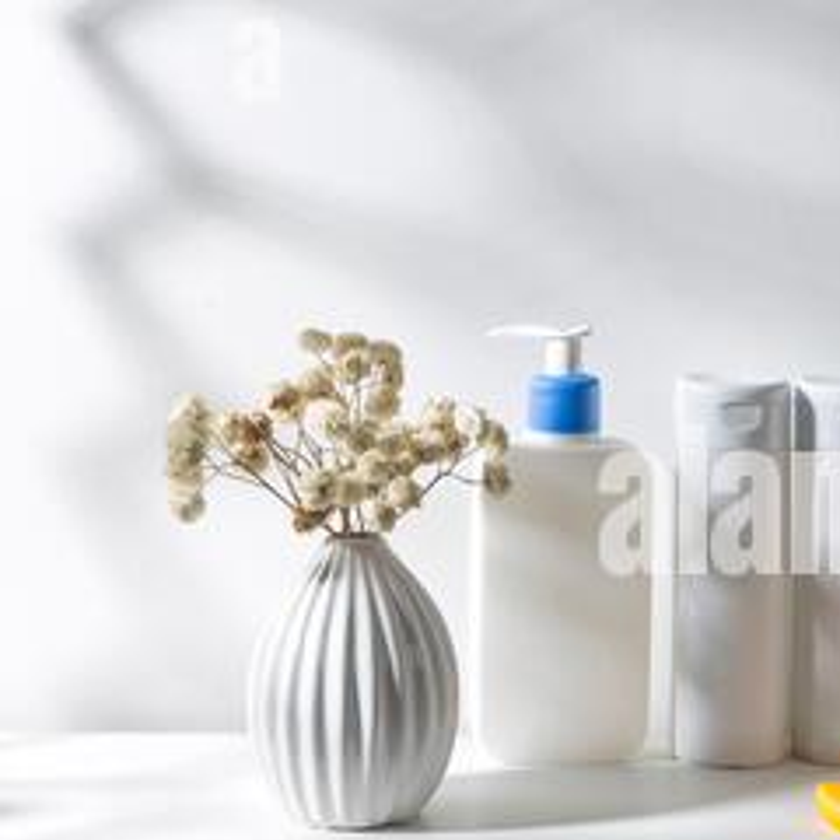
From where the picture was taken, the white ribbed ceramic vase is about 143 cm away.
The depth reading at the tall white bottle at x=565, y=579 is 153 cm.
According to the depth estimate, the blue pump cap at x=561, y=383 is 153 cm from the camera.
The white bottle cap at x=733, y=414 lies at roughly 153 cm from the camera.
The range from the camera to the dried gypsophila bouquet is 146 cm.
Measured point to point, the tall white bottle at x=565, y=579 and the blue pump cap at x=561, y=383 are 9 cm apart.
